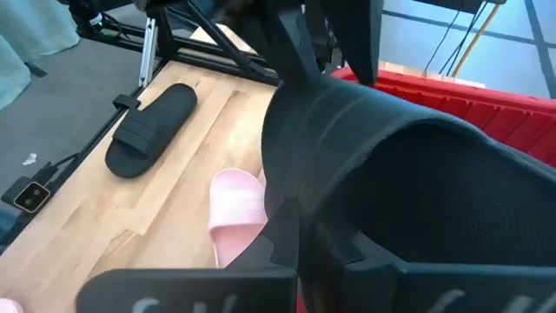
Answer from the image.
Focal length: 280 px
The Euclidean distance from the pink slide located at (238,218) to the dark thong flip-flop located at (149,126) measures 259 mm.
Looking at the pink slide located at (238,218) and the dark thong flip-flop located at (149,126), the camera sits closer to the pink slide.
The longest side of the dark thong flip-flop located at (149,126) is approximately 232 mm.
